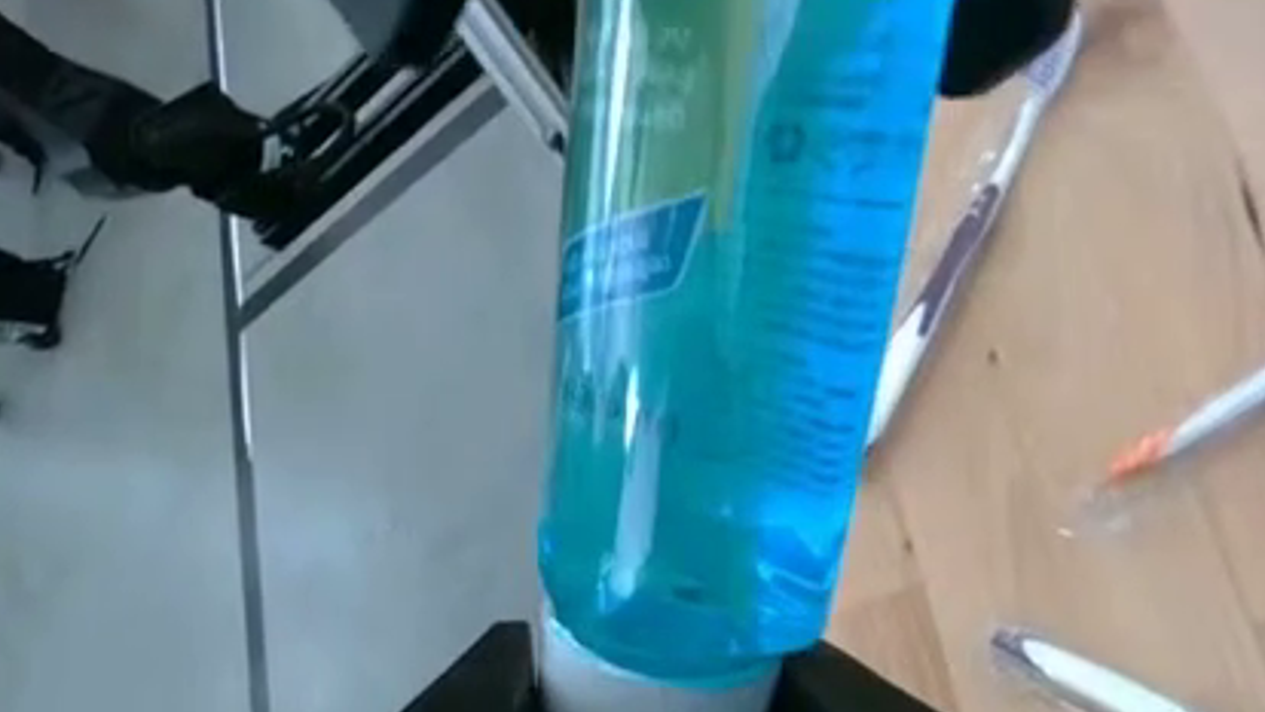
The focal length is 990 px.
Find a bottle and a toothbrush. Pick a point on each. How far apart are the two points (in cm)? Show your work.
Bottle: pixel (756, 56), depth ≈ 7.2 cm
Toothbrush: pixel (945, 285), depth ≈ 36.9 cm
Difference in the image plane ≈ 13.9 cm
Depth difference = 36.9 - 7.2 = 29.7 cm
Total distance = sqrt(difference in the image plane^2 + depth difference^2) = sqrt(13.9^2 + 29.7^2) = 32.8 cm
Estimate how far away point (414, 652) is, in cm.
182.5
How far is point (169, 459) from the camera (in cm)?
260.9
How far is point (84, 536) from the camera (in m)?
2.92
